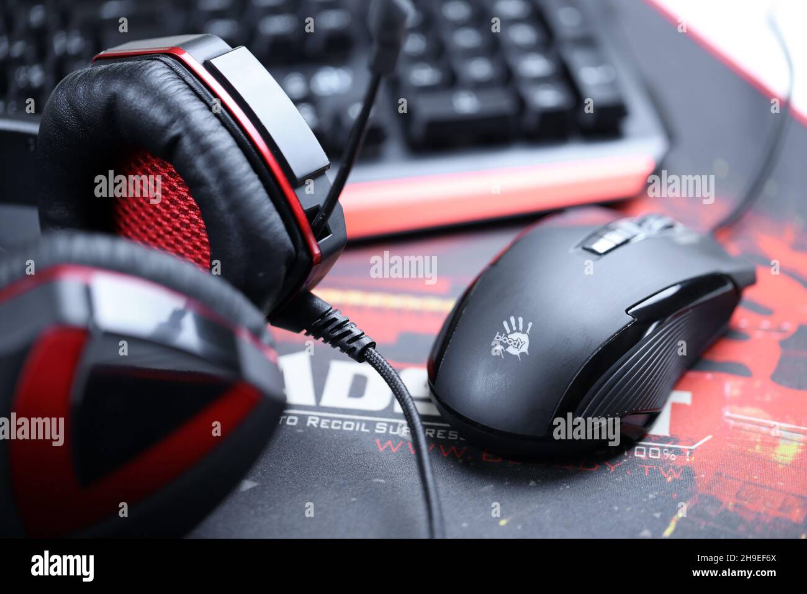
The true length of the keyboard key at [460, 115], not its pixel size, is four centimetres.
The true length of the headset ear cup at [175, 151], not its pixel size, is eight centimetres.
From where the picture was taken, the keyboard key at [460, 115] is about forty-three centimetres away.
The headset ear cup at [175, 151] appears at a camera distance of thirty-one centimetres.
Measured across, the black mouse at [581, 331] comes to seven centimetres.
Straight-line distance, the black mouse at [581, 331] to the keyboard key at [460, 115]: thirteen centimetres.
